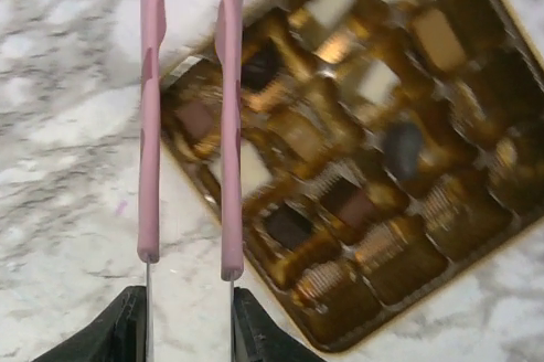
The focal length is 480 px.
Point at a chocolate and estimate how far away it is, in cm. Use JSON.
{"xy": [288, 225], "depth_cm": 28.0}
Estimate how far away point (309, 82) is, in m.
0.257
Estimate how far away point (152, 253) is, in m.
0.134
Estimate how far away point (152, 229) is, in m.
0.133
